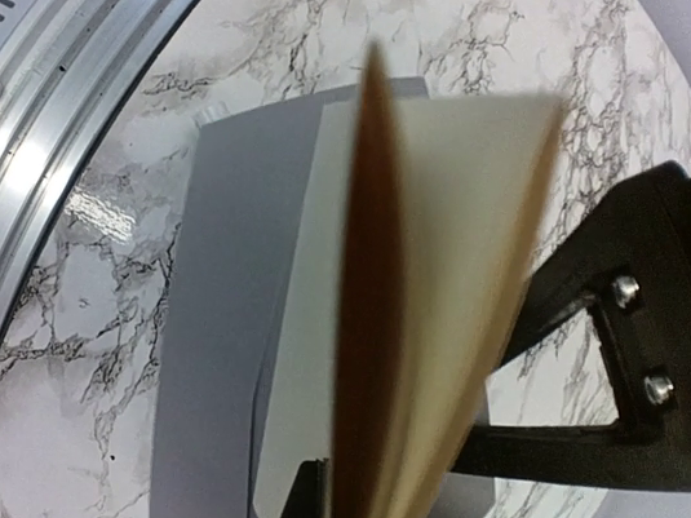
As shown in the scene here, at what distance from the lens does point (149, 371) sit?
24.6cm

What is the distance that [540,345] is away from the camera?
1.281 ft

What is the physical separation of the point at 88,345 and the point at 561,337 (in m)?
0.405

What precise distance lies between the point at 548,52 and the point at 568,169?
0.386 feet

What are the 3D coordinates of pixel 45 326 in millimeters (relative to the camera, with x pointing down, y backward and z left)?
(40, -217, 174)

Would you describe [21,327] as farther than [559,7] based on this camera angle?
No

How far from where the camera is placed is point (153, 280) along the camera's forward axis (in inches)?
9.61

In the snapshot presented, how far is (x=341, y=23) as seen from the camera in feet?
0.930

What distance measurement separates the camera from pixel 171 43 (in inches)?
9.31

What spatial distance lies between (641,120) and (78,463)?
2.178 feet

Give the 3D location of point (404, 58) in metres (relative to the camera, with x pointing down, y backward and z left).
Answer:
(-0.148, -0.306, -0.046)

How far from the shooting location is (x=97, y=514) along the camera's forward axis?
0.233m

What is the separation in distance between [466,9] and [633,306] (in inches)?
13.36

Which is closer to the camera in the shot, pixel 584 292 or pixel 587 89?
pixel 584 292

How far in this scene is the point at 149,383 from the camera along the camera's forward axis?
24.6cm

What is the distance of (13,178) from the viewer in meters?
0.204

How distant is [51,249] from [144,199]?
63 millimetres

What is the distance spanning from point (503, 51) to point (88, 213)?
0.350m

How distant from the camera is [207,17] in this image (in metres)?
0.244

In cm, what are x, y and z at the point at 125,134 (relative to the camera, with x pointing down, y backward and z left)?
(-7.2, -23.1, 12.7)

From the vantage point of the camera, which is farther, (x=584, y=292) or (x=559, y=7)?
(x=559, y=7)

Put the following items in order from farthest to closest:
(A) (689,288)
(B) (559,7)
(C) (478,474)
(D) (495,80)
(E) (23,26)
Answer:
(B) (559,7), (D) (495,80), (E) (23,26), (C) (478,474), (A) (689,288)

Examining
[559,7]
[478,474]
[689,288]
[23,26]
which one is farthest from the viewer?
[559,7]
